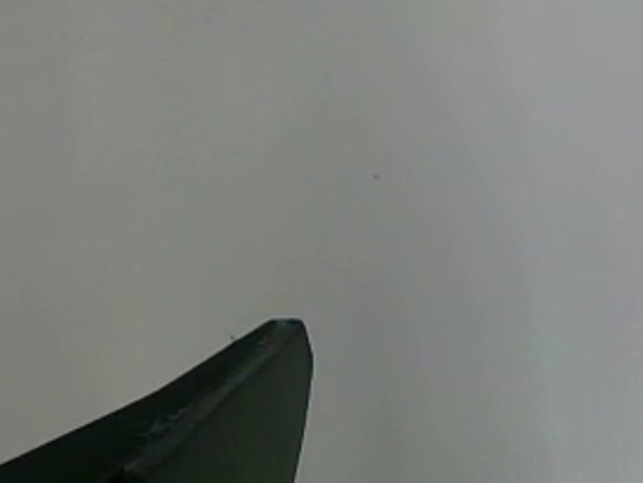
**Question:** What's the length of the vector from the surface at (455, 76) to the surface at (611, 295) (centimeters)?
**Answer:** 12.1 cm

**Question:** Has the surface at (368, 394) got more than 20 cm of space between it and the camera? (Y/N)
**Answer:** Y

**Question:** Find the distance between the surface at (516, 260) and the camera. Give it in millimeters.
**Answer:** 386 mm

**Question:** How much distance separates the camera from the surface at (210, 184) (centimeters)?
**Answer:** 42.2 cm

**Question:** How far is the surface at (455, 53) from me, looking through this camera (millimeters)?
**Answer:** 416 mm

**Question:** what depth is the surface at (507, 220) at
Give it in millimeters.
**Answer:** 391 mm

